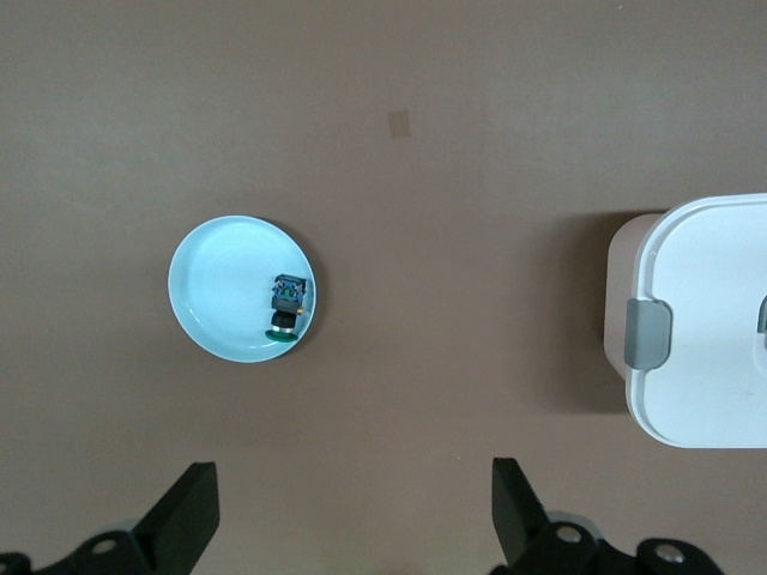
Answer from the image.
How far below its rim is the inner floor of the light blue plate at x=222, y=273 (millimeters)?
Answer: 15 mm
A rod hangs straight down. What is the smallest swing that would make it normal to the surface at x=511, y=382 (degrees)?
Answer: 0°
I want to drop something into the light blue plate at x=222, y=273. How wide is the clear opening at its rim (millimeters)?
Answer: 172 mm
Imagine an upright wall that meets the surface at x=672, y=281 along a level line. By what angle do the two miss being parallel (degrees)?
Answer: 89°
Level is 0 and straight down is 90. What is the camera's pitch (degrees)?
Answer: 78°
